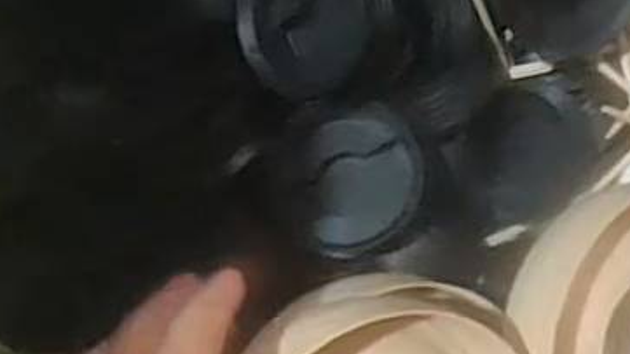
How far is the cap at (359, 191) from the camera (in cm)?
50.5
